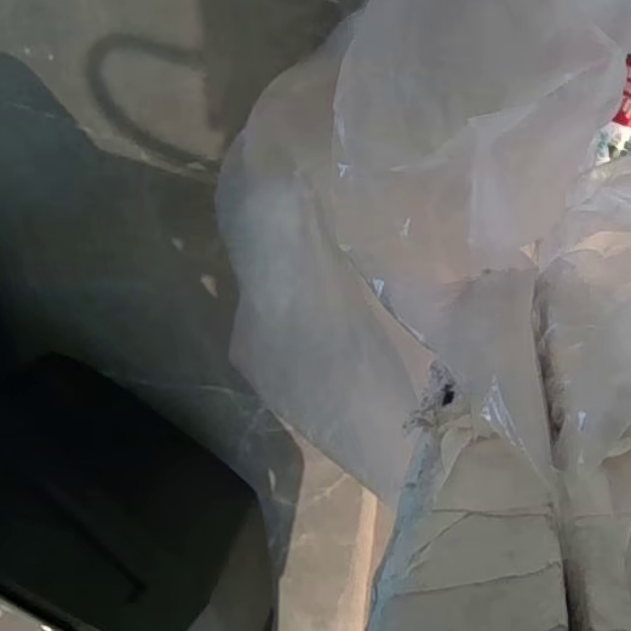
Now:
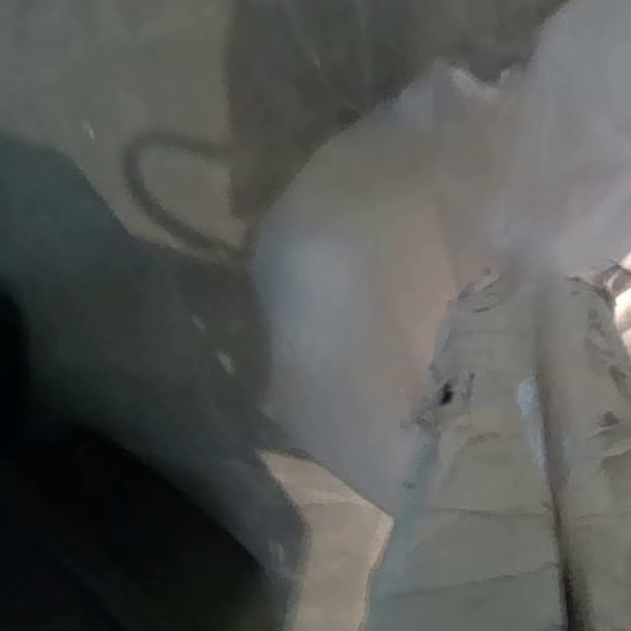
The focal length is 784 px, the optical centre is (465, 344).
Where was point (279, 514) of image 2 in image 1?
[270, 441]
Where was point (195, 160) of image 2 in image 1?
[164, 63]
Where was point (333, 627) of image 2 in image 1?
[331, 553]
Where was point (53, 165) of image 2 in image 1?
[9, 72]
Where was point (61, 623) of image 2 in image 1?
[50, 554]
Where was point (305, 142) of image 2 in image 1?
[284, 41]
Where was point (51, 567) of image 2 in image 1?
[36, 498]
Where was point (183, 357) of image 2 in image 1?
[162, 280]
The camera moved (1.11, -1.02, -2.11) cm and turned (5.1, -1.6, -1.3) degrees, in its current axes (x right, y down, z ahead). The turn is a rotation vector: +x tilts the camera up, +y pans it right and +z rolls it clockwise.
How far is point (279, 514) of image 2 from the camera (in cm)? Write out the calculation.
Match in image 1: (270, 441)
Lens distortion: small
Corrected for the turn = (270, 441) rotated by (-5.1, 1.6, 1.3) degrees = (287, 508)
Parallax in x = 287 - 279 = 8 px, too small to triangulate
Depth: about 60.9 cm
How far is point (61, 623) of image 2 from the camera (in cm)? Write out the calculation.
Match in image 1: (50, 554)
Lens distortion: small
Corrected for the turn = (50, 554) rotated by (-5.1, 1.6, 1.3) degrees = (61, 618)
Parallax in y = 618 - 623 = -5 px, too small to triangulate
Depth: about 36.7 cm
